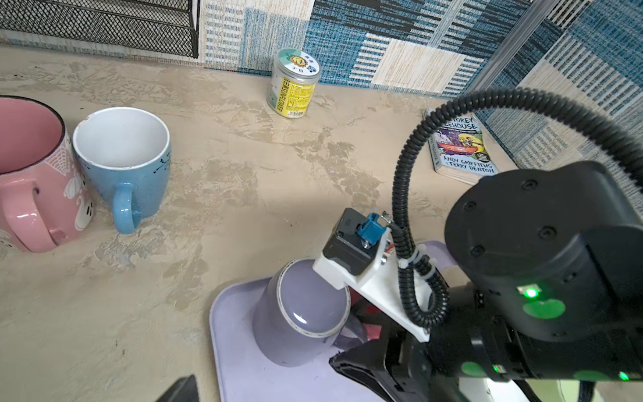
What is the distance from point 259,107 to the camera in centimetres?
54.6

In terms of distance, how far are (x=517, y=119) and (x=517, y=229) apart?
32.82 inches

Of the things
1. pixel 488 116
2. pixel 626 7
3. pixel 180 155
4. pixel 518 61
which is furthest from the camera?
pixel 488 116

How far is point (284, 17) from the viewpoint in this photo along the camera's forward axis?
0.571 m

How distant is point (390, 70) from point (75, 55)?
65.1 centimetres

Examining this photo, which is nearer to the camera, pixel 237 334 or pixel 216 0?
pixel 237 334

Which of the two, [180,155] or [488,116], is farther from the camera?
[488,116]

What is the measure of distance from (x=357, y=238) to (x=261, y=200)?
252 mm

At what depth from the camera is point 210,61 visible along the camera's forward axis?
1.913 ft

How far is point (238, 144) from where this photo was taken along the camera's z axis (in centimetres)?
47.7

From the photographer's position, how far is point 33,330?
0.262m

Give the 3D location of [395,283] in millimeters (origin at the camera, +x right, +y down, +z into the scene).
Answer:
(49, 52, 202)

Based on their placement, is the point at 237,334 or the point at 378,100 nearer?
the point at 237,334

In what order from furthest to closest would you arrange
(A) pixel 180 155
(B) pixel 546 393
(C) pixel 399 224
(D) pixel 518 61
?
(D) pixel 518 61, (A) pixel 180 155, (B) pixel 546 393, (C) pixel 399 224

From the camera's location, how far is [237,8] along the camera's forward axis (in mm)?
532

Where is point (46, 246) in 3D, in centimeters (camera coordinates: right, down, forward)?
(-22.4, 3.4, 23.3)

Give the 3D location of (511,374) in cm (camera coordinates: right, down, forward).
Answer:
(11.5, 9.8, 18.3)

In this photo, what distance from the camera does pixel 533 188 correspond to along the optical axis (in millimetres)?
140

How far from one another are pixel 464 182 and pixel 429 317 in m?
0.505

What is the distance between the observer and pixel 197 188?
1.321ft

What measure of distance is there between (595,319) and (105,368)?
1.171 feet

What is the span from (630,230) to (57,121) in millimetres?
388

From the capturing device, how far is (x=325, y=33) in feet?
2.046
